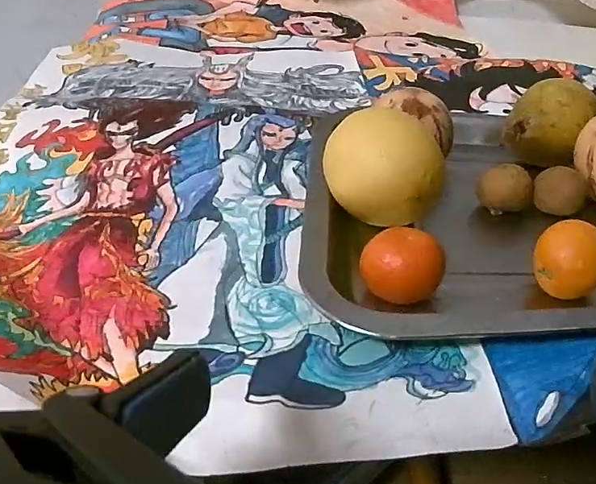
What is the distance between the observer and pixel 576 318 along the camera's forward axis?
210 mm

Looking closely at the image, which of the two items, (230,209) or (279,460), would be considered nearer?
(279,460)

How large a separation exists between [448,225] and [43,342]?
0.196 metres

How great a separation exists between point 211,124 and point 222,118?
10 millimetres

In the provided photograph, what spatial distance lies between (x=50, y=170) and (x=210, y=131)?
0.323 feet

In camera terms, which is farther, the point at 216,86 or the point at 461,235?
the point at 216,86

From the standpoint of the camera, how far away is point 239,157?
337 millimetres

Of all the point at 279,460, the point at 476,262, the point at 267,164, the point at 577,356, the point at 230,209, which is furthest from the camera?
the point at 267,164

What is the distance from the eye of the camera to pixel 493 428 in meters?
0.191

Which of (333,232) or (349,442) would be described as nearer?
(349,442)

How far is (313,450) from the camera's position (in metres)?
0.184

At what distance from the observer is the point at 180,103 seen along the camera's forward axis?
1.251 feet

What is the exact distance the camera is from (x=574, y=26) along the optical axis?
0.621 meters

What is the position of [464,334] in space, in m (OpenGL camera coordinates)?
(0.059, -0.034, -0.208)

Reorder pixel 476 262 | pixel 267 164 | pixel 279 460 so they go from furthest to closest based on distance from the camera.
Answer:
pixel 267 164
pixel 476 262
pixel 279 460

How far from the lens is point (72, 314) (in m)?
0.240

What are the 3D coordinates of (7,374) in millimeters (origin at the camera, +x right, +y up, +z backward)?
(-103, -46, -188)

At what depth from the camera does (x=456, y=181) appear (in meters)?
0.327

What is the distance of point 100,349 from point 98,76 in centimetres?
25.2

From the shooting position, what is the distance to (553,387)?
20.2 centimetres

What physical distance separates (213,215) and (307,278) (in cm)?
8.3

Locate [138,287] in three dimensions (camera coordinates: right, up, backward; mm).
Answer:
(-71, -20, -256)

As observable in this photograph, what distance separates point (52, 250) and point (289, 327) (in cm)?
12.5
